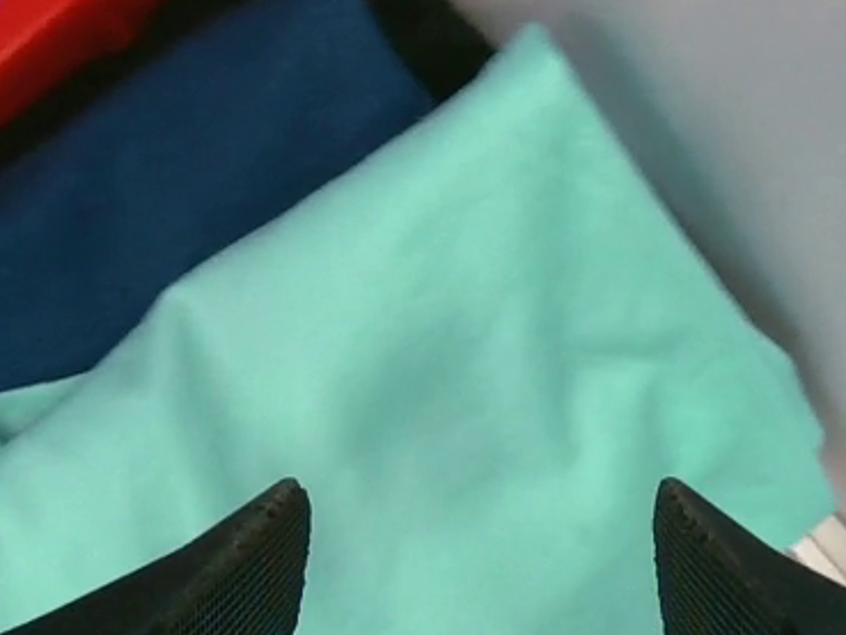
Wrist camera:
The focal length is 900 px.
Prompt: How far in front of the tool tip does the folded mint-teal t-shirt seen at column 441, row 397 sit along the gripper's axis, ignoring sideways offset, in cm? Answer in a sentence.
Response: Depth-wise, along the approach, the folded mint-teal t-shirt seen at column 441, row 397 lies in front of the fingers by 7.2 cm.

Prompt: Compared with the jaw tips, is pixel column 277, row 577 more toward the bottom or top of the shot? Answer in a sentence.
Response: Pixel column 277, row 577 is closer to the bottom edge than the jaw tips.

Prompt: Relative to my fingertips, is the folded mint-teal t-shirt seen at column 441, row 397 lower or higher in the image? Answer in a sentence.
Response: In the image, the folded mint-teal t-shirt seen at column 441, row 397 appears higher than the fingertips.

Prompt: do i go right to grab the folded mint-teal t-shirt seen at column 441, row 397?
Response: No.

